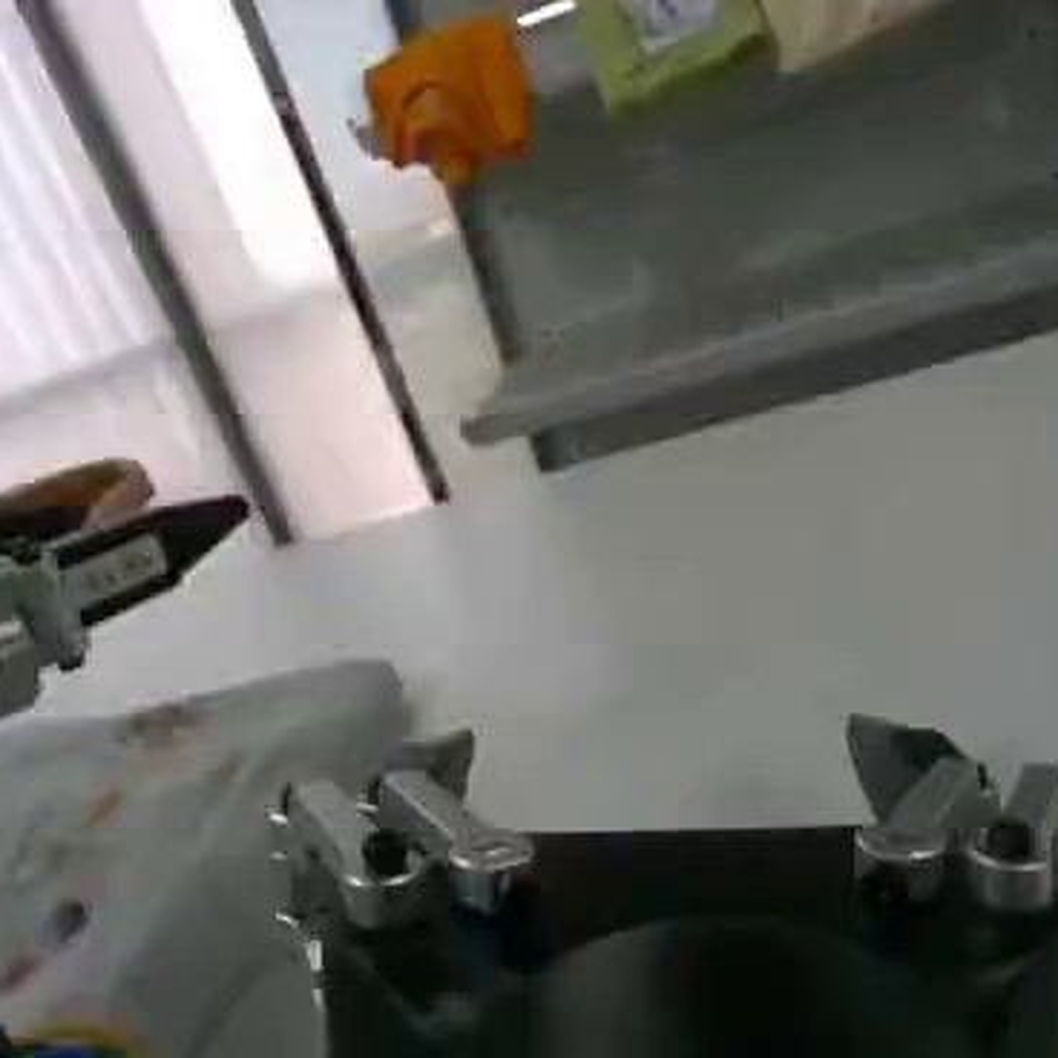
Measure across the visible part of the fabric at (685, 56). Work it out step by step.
Actual span ≈ 16.3 cm
Endpoints: (590, 56), (740, 56)
Span in pixels = 740 - 590 = 150 px
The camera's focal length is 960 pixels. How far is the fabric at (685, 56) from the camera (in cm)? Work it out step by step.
Distance = focal length · actual span / span in pixels = 960 · 16.3 / 150 = 104.3 cm
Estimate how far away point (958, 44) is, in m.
1.312
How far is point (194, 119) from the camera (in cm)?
171.4
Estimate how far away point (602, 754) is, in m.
0.323
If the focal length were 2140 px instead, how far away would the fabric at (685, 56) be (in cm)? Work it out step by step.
Distance = focal length · actual span / span in pixels = 2140 · 16.3 / 150 = 232.5 cm
